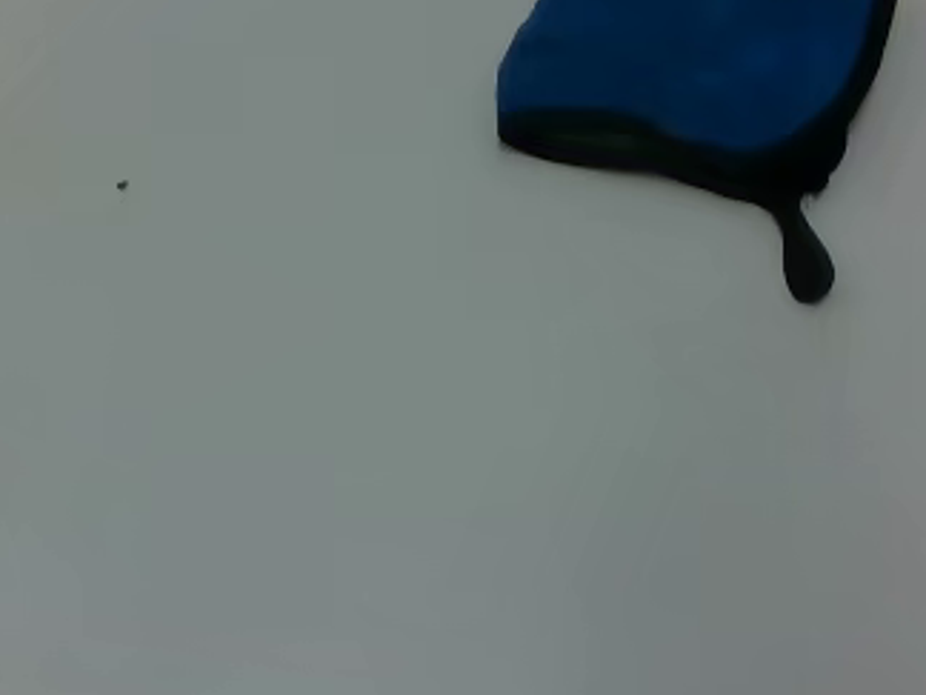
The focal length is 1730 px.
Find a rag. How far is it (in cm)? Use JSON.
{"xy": [690, 64], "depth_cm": 59.7}
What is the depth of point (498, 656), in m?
0.501
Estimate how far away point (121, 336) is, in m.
0.571
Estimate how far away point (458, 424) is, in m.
0.543
